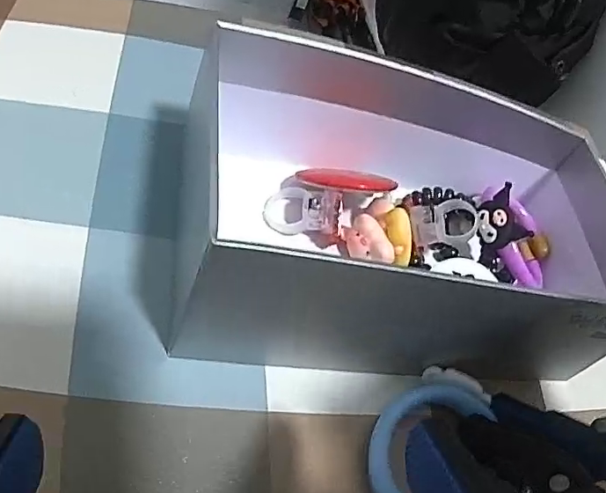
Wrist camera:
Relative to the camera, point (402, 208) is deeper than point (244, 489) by 0.069 metres.
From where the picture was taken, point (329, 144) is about 0.228 metres away.
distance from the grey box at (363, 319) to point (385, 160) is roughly 0.103 metres
